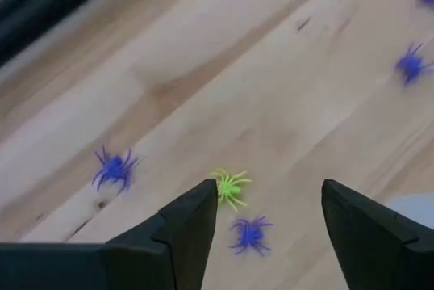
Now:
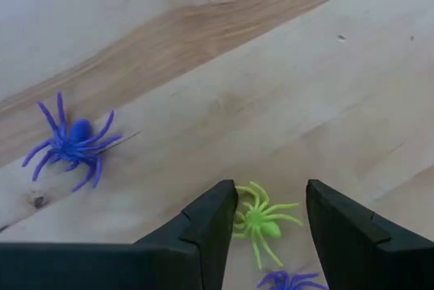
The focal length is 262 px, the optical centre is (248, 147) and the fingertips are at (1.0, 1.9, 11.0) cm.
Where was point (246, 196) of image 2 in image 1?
[216, 176]
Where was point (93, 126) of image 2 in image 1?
[122, 158]
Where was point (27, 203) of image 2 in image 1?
[95, 206]
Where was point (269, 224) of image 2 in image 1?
[234, 187]
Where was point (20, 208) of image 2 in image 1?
[92, 209]
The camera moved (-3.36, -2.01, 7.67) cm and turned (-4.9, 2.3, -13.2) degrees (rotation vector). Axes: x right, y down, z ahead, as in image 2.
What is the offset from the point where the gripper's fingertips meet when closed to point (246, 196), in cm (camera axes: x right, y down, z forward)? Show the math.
Match in image 1: (216, 176)
Lens distortion: small
Corrected for the turn = (216, 176) rotated by (4.9, -2.3, 13.2) degrees = (202, 145)
Disparity in y = 145 - 196 = -51 px
Pixels from centre = 145 - 147 = -2 px
Depth = (focal length * move down - pixels from centre * move ahead) / disparity = (262 * (-2.01) - (-2) * 7.67) / (-51) = (-526.62 - (-15.34)) / (-51) = -511.28 / (-51) = 10.0 cm
Right of the camera = (x - centre x) * depth / focal length = (246 - 248) * 10.0 / 262 = -0.1 cm
Down from the camera = (y - centre y) * depth / focal length = (196 - 147) * 10.0 / 262 = 1.9 cm
Offset = (right, down, depth) - fingertips = (-0.1, 1.9, 10.0) - (1.0, 1.9, 11.0) = (-1.1, 0.0, -1.0) cm
Between the fingers? yes
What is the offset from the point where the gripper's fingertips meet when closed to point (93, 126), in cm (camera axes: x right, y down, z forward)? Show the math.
Match in image 1: (122, 158)
Lens distortion: small
Corrected for the turn = (122, 158) rotated by (4.9, -2.3, 13.2) degrees = (112, 105)
Disparity in y = 105 - 126 = -21 px
Pixels from centre = 105 - 147 = -42 px
Depth = (focal length * move down - pixels from centre * move ahead) / disparity = (262 * (-2.01) - (-42) * 7.67) / (-21) = (-526.62 - (-322.14)) / (-21) = -204.48 / (-21) = 9.7 cm
Right of the camera = (x - centre x) * depth / focal length = (93 - 248) * 9.7 / 262 = -5.7 cm
Down from the camera = (y - centre y) * depth / focal length = (126 - 147) * 9.7 / 262 = -0.8 cm
Offset = (right, down, depth) - fingertips = (-5.7, -0.8, 9.7) - (1.0, 1.9, 11.0) = (-6.7, -2.7, -1.3) cm
Between the fingers? no
